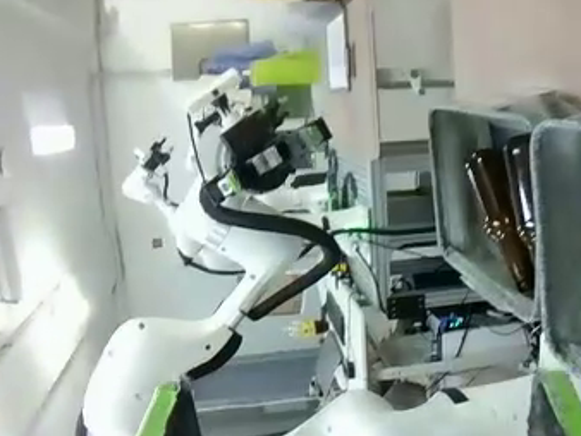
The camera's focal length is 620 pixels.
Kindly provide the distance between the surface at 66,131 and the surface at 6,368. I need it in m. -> I'd say 2.12 metres.
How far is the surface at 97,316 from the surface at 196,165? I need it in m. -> About 4.61 metres, straight-line.
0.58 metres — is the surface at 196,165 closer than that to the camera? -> No
